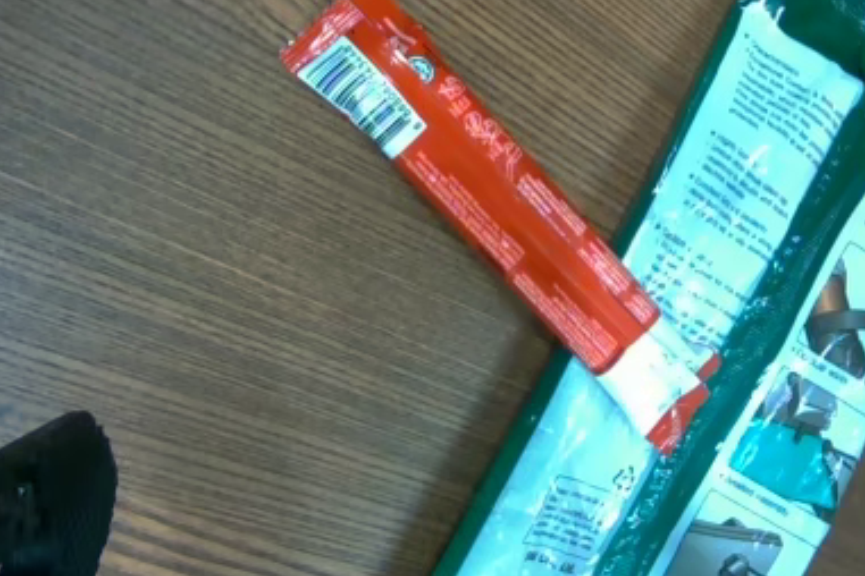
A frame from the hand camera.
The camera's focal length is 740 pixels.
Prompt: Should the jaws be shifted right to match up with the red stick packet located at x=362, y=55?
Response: No.

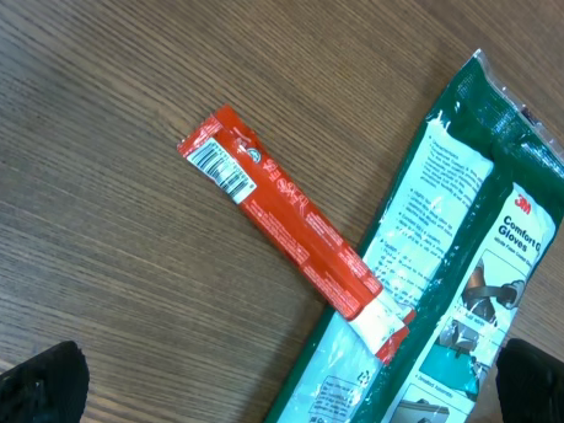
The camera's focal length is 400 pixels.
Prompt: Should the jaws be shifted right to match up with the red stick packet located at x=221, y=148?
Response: No.

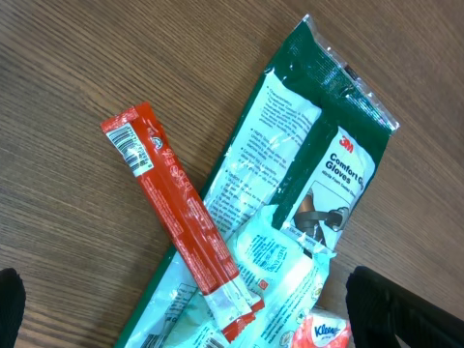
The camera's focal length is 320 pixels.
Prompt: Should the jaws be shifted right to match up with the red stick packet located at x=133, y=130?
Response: No.

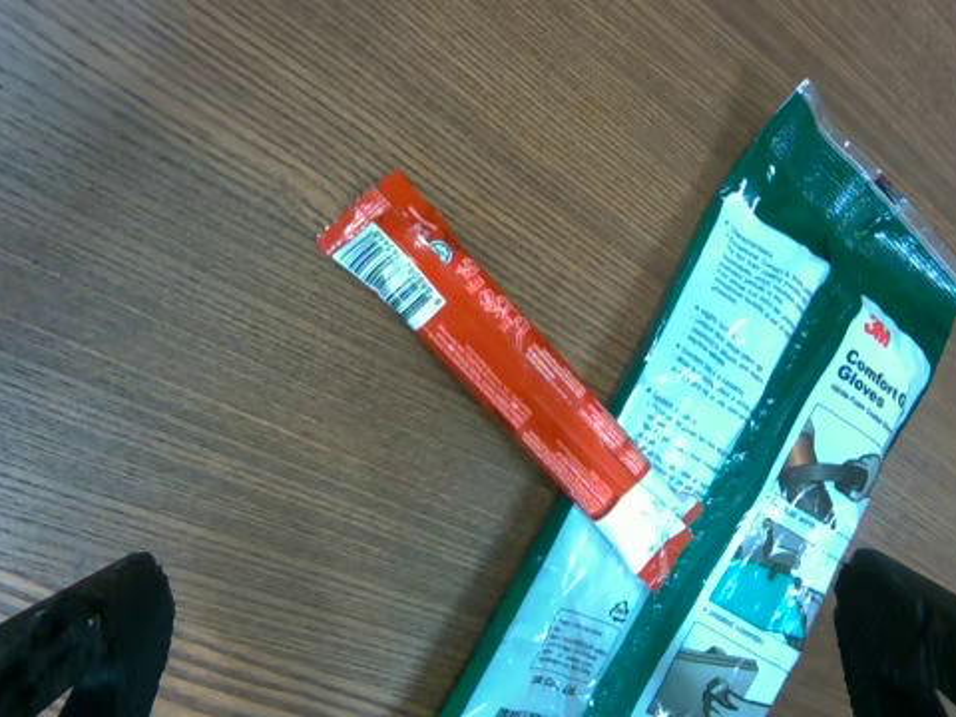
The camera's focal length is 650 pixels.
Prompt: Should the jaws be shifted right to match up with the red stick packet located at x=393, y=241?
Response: No.

